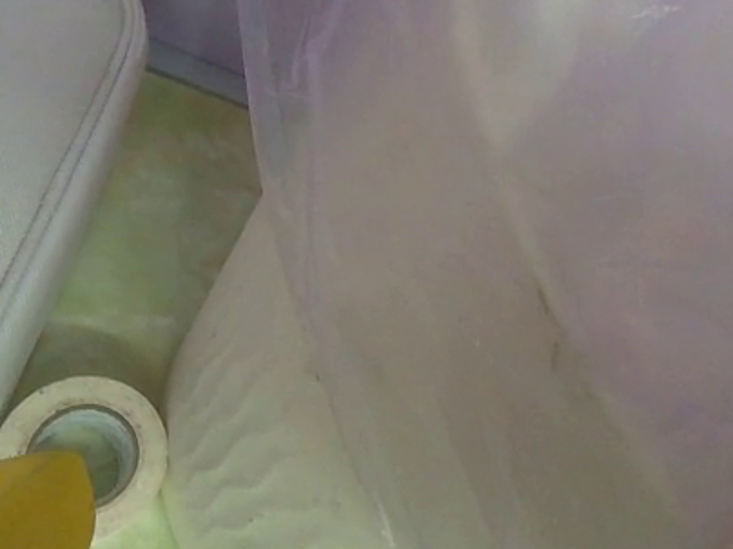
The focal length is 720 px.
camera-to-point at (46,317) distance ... 32.5 centimetres
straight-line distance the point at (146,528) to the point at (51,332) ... 10.1 centimetres
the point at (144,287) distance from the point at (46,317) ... 6.0 centimetres
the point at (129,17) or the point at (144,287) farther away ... The point at (144,287)
